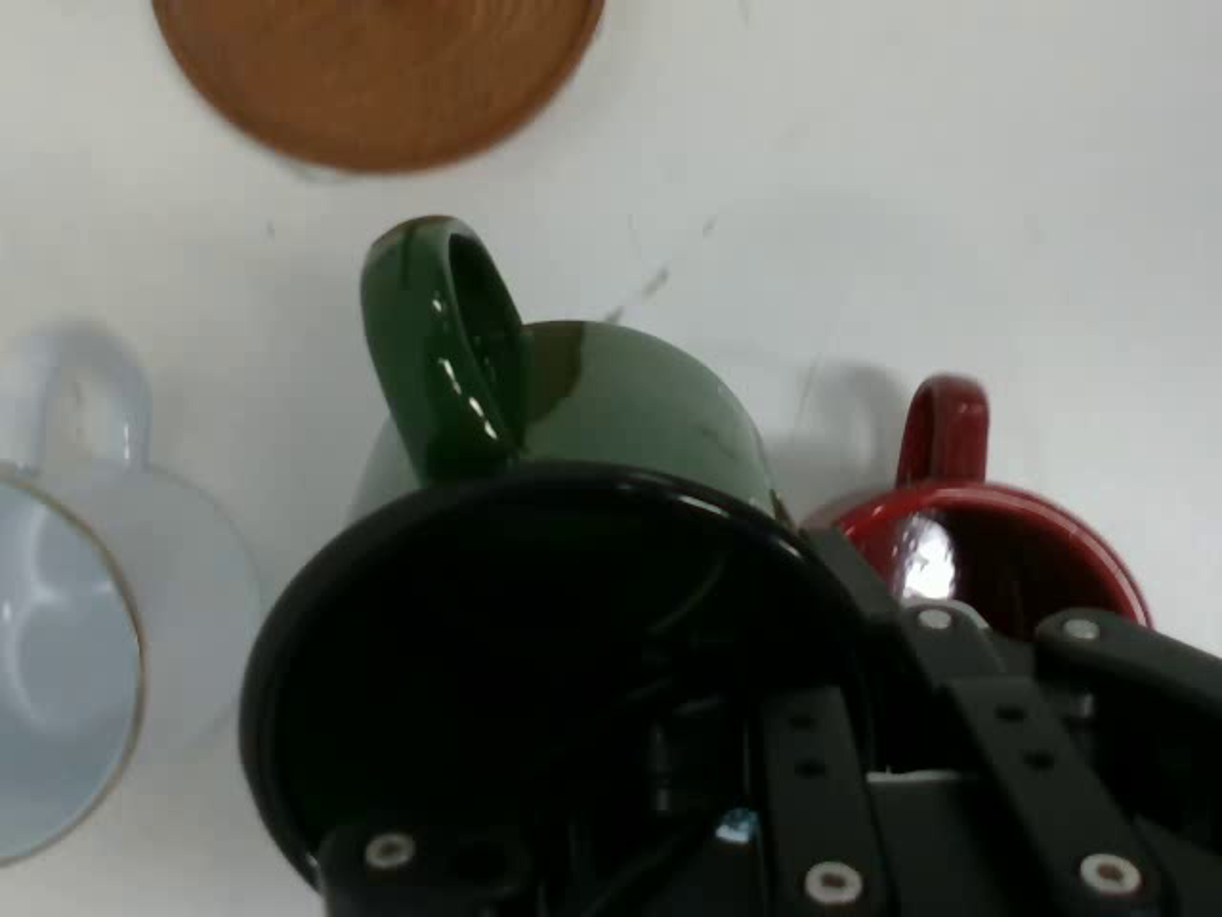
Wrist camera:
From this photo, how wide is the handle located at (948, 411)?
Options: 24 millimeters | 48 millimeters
24 millimeters
